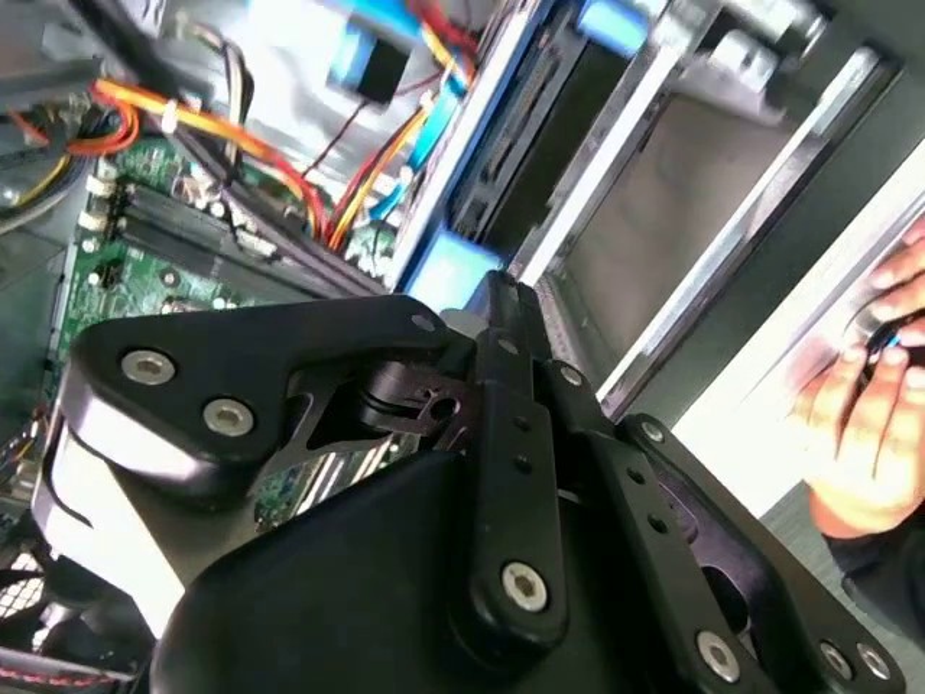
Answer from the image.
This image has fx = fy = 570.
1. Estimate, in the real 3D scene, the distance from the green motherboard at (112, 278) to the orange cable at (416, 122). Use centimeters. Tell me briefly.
~20.0 centimeters
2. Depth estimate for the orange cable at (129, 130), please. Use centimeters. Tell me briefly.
25.7 centimeters.
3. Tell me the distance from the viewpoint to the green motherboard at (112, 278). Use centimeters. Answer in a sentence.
It's roughly 31.5 centimeters from the lens.
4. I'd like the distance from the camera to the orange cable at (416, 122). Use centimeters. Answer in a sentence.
Its depth is about 23.6 centimeters.
